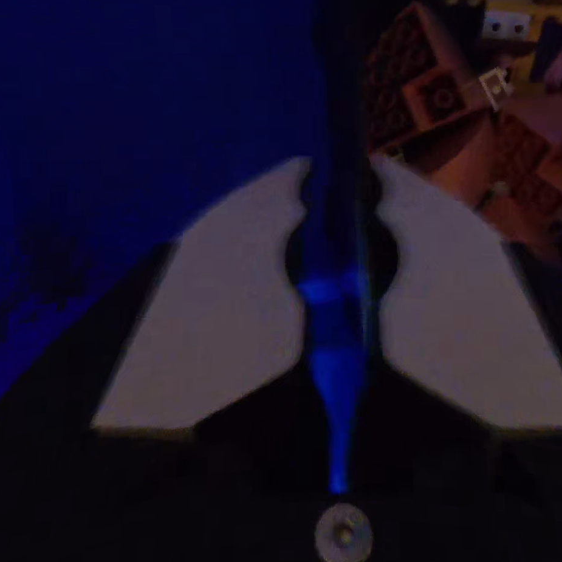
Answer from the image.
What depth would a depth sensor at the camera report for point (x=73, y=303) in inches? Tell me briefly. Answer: I'd say 9 in.
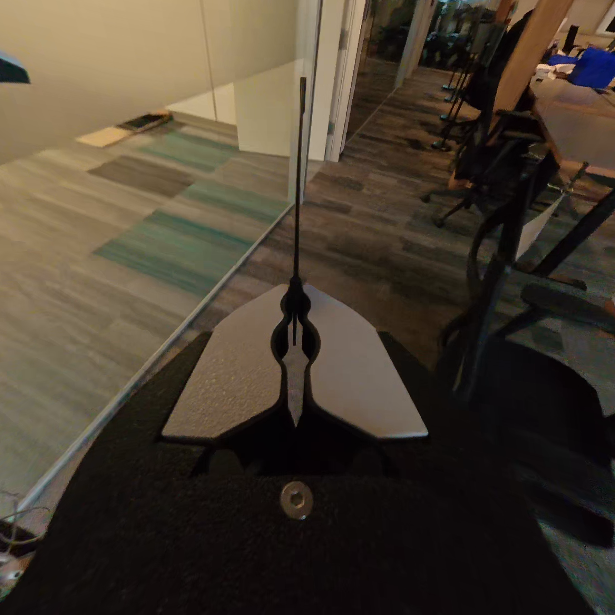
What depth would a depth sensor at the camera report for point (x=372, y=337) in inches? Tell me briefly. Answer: I'd say 4 in.
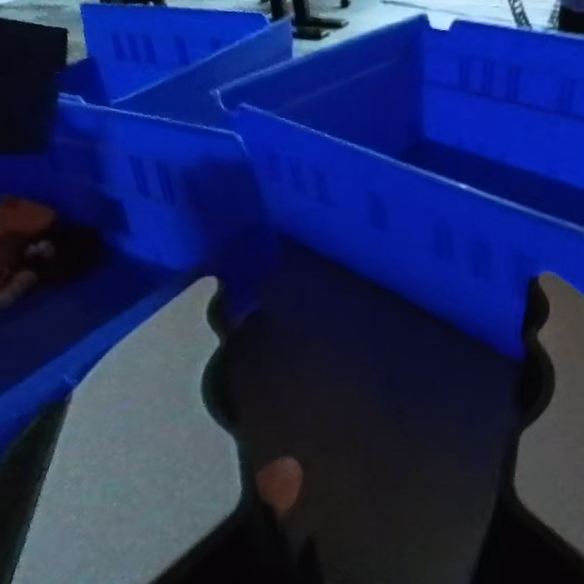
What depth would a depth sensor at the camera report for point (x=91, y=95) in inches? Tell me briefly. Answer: I'd say 27 in.
